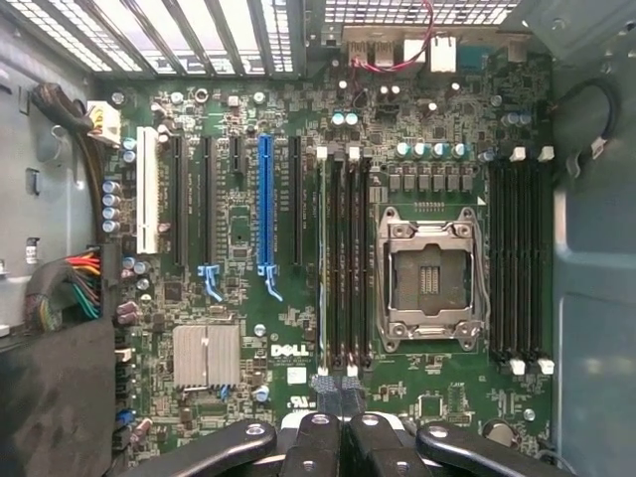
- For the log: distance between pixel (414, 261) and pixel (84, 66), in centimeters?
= 26.2
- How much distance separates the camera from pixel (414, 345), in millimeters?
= 285
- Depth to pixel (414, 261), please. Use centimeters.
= 28.2
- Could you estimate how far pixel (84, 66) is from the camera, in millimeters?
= 258
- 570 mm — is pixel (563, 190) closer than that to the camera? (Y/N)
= Y.
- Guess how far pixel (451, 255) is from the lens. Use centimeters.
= 28.2
